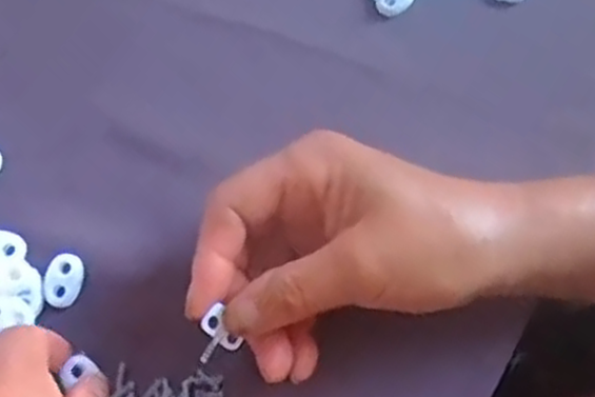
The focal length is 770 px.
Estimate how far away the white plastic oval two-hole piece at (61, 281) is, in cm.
33.3
